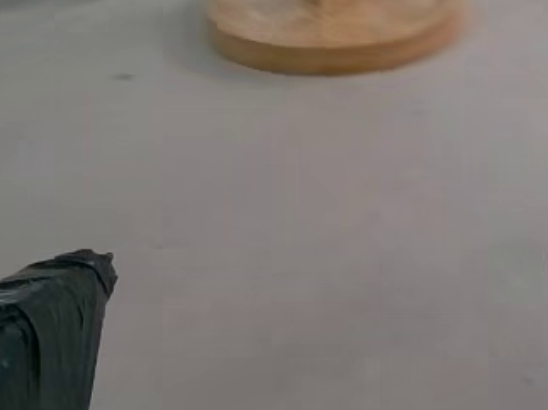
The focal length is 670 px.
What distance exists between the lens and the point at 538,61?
28.4 cm

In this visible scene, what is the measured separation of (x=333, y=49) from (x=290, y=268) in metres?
0.122

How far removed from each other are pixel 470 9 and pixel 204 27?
0.131 m

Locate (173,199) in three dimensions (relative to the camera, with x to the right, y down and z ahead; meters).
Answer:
(-0.033, -0.002, 0.224)

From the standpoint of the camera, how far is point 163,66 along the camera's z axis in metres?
0.304

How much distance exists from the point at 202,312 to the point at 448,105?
0.443ft

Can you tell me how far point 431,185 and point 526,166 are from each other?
34 millimetres

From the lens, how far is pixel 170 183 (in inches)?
9.08

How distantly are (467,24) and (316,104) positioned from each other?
0.322 feet

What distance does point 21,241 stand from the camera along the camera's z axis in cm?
21.1

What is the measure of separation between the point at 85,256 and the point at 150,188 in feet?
0.439

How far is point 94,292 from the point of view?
0.094m

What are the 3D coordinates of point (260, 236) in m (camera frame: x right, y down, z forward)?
(-0.004, 0.010, 0.206)

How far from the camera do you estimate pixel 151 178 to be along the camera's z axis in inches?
9.22

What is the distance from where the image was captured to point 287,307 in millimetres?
181

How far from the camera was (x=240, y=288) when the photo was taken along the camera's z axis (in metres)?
0.188

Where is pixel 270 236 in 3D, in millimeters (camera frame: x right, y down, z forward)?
(-1, 10, 206)

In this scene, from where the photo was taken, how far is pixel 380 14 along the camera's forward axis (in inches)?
12.07
